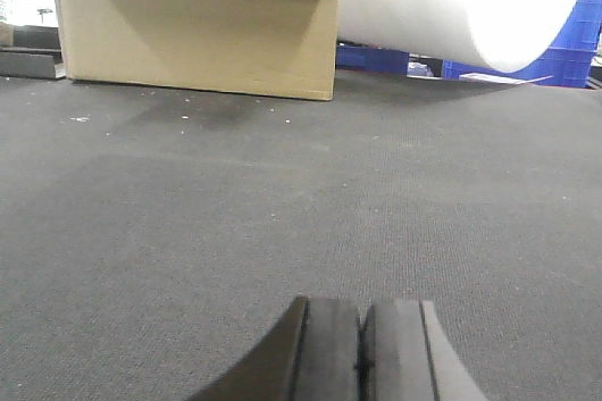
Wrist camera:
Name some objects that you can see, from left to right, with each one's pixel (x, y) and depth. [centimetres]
blue plastic crate: [348, 57]; 131.9 cm
blue plastic crate: [558, 66]; 153.6 cm

